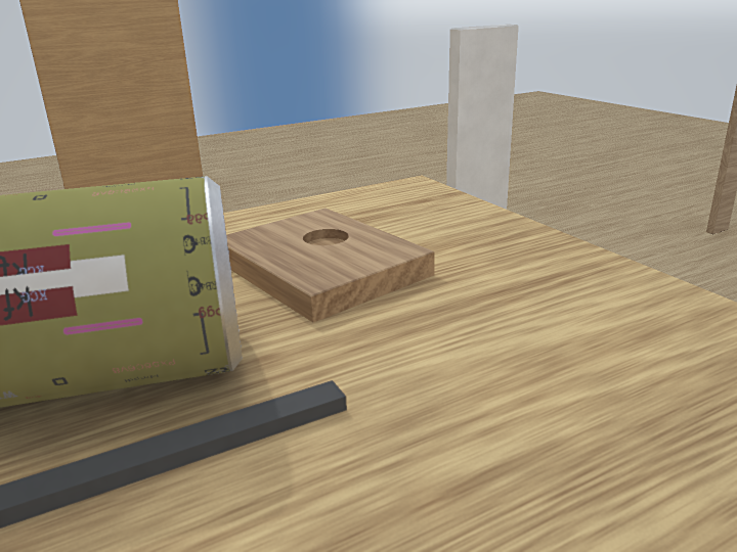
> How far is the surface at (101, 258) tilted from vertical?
40°
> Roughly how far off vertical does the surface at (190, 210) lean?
60°
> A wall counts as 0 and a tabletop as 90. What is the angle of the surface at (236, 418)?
90°
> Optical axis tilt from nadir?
65°
